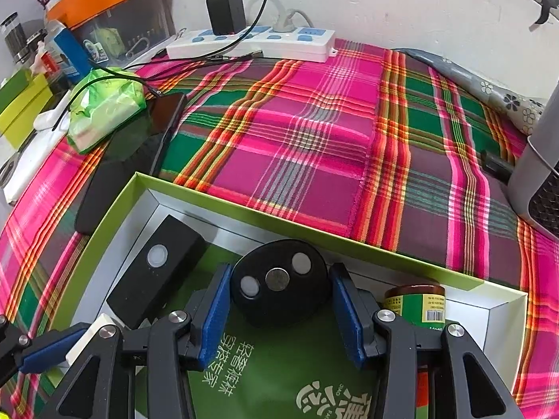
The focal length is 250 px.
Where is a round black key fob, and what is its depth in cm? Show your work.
Position in the image: (279, 283)
Edge pixels: (232, 300), (326, 267)
Span in the image = sqrt((326 - 232)^2 + (300 - 267)^2) = 100 px
Real span ≈ 4.6 cm
Distance = focal length * real span / span in the image = 250 * 4.6 / 100 = 11.5 cm
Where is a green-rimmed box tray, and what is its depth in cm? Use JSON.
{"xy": [216, 203], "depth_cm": 11.9}
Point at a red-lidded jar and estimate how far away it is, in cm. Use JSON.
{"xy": [416, 307], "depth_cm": 8.4}
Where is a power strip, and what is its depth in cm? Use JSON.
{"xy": [253, 44], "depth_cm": 26.4}
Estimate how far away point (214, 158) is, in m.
0.18
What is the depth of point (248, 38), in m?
0.27
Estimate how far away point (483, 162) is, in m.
0.16
